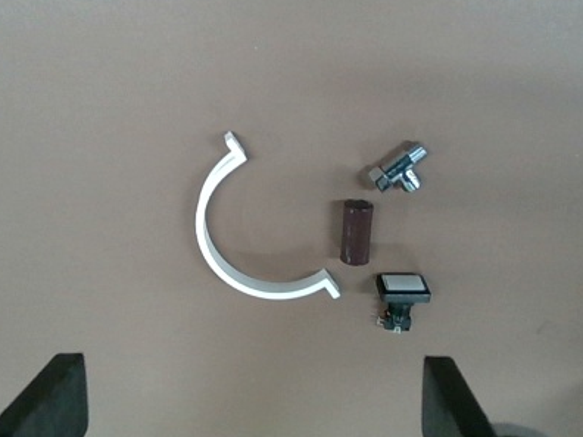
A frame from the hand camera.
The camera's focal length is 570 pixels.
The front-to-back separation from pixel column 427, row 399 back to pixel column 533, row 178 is 43.0 cm.
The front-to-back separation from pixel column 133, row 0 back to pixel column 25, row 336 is 11.1 cm.
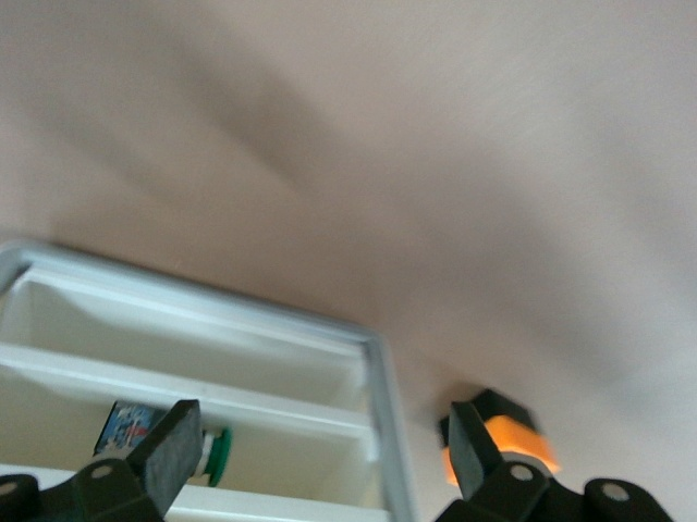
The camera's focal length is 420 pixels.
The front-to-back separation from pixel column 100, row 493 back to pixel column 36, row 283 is 18.5 cm.
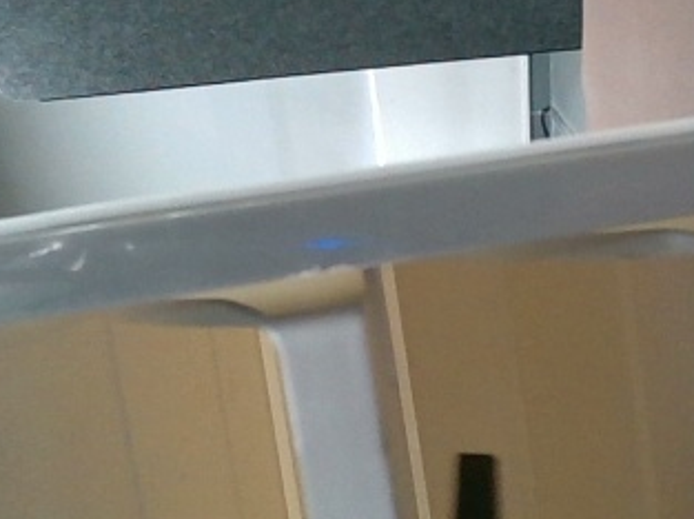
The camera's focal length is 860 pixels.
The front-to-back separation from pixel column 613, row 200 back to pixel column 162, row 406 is 10.1 cm.
